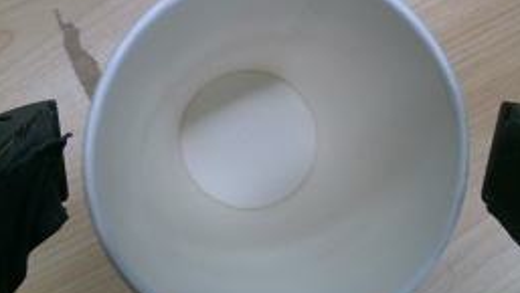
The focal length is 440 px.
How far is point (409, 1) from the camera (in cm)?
17.8
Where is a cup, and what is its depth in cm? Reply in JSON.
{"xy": [276, 271], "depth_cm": 11.3}
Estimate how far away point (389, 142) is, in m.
0.115
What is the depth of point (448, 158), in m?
0.089
